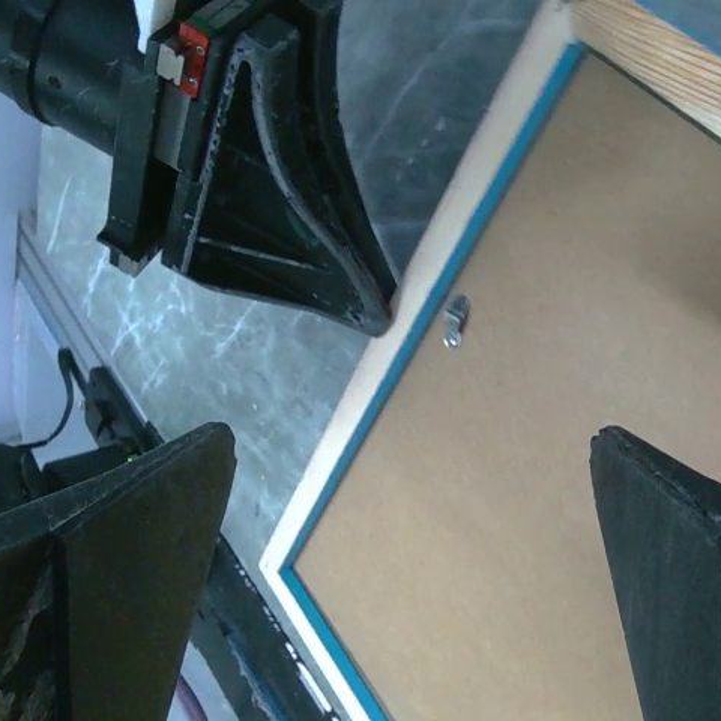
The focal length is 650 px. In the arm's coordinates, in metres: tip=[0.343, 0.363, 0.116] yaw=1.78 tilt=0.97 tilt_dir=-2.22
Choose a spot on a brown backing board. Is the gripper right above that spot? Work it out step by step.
Brown backing board: at (675, 296)
Spot straight below the gripper: (625, 371)
Gap right in the image ≈ 0.016 m
Gap up in the image ≈ 0.026 m
Image right, in the arm's axes = (cos(yaw), sin(yaw)) = (cos(1.78), sin(1.78)) = (-0.208, 0.978)
Image up, in the arm's axes = (-sin(yaw), cos(yaw)) = (-0.978, -0.208)
Move = gap right × image right + gap up × image up = 0.016 × (-0.208, 0.978) + 0.026 × (-0.978, -0.208) = (-0.029, 0.010) m
Target = tip + move = (0.343, 0.363) + (-0.029, 0.010) = (0.314, 0.373) m
Distance to move = √((-0.029)² + 0.010²) = 0.031 m
Lined up (within 0.02 m)? 0.031 ≥ 0.02, so no
